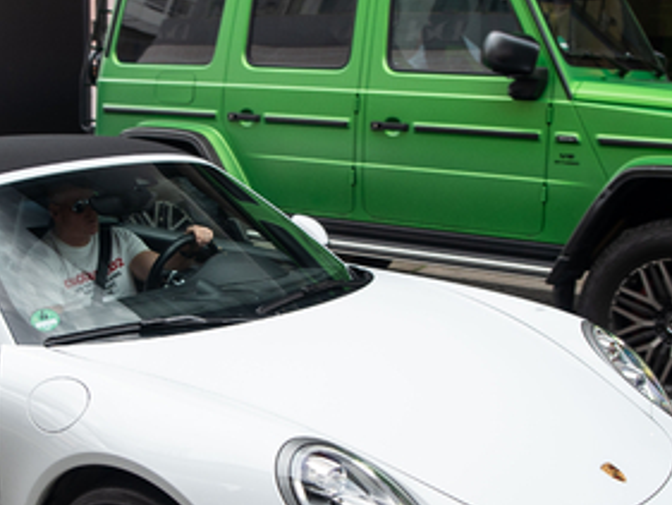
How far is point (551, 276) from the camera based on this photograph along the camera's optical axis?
613 cm

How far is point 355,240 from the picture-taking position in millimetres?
6931

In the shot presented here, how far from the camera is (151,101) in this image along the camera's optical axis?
754cm

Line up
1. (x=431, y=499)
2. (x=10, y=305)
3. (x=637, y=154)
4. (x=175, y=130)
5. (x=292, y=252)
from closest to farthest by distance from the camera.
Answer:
(x=431, y=499) → (x=10, y=305) → (x=292, y=252) → (x=637, y=154) → (x=175, y=130)

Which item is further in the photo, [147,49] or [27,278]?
[147,49]

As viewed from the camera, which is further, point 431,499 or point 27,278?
point 27,278

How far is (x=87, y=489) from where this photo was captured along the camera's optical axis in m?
2.87

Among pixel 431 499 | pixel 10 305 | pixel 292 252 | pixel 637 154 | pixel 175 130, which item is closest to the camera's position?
pixel 431 499

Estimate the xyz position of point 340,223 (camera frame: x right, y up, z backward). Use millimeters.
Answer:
(26, 163, -7018)

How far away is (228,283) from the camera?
12.2ft

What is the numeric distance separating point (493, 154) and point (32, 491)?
13.0 feet

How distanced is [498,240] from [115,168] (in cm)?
301

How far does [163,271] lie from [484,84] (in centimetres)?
315

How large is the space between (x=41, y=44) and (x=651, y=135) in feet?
33.1

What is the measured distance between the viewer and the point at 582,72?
6.25 meters

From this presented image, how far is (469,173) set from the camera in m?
6.51

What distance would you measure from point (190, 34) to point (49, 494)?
490 centimetres

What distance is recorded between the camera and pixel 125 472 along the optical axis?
2.78 metres

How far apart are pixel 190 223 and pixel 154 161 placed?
12.0 inches

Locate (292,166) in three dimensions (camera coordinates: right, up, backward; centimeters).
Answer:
(-25, 50, -710)

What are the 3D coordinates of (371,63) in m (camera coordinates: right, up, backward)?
(0.20, 1.04, -6.80)

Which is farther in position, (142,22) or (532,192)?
(142,22)

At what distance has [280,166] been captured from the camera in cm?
713
